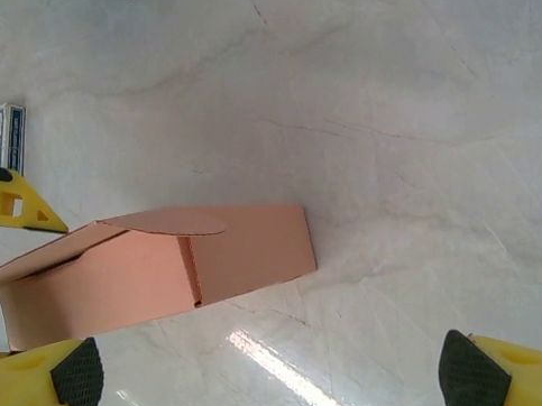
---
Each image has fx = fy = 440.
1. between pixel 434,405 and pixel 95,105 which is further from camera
Pixel 95,105.
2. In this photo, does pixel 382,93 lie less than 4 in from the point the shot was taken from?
Nope.
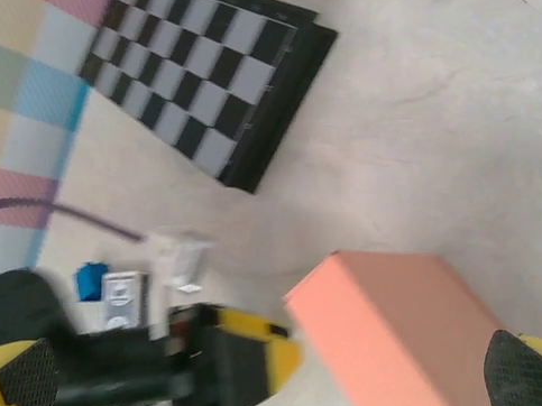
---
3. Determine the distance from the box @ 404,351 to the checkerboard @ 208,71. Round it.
About 14 in.
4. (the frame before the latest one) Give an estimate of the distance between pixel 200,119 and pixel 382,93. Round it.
About 5 in.
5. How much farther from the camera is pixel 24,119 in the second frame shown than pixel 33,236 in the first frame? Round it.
10 in.
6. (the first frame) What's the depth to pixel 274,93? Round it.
About 11 in.
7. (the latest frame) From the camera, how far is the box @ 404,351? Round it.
About 8 in.
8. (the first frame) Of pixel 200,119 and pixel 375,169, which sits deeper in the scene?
Pixel 200,119.
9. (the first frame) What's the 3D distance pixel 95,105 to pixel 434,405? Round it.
About 13 in.
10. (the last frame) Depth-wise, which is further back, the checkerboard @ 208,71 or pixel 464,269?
The checkerboard @ 208,71.
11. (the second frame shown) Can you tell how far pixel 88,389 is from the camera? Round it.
About 12 in.
